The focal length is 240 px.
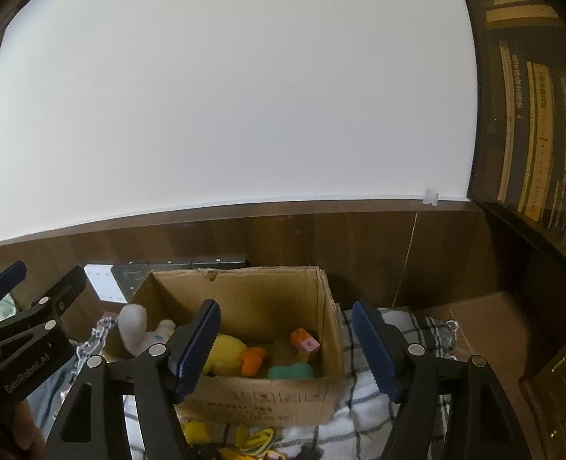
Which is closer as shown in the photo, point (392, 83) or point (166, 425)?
point (166, 425)

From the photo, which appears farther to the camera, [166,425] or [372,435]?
[372,435]

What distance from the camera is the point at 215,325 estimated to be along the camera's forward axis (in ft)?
0.330

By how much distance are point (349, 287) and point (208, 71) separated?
382 millimetres

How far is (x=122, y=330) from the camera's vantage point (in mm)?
190

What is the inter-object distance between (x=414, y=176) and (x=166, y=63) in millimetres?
402

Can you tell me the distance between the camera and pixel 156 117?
0.917 ft

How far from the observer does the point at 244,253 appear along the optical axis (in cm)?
33.1

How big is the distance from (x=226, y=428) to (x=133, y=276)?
0.290 m

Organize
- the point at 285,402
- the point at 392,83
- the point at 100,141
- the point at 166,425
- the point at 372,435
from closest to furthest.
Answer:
the point at 166,425, the point at 285,402, the point at 372,435, the point at 392,83, the point at 100,141

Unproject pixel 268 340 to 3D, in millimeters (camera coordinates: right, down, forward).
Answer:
(-23, 170, 338)

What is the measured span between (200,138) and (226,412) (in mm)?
342

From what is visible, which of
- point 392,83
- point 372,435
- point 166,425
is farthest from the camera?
point 392,83

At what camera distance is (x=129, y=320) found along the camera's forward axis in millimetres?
197

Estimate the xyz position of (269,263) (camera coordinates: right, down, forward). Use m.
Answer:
(-0.019, 0.048, 0.337)

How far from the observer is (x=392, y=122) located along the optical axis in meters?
0.283

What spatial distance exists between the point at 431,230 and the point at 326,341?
22.6 centimetres

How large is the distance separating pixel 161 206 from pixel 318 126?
266 mm

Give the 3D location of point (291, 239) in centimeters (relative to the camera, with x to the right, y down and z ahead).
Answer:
(1.2, 1.2, 31.8)

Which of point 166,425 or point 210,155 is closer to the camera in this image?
point 166,425

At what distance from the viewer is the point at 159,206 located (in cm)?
34.4

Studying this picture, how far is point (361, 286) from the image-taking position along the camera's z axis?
359 mm

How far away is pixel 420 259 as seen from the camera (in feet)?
1.092
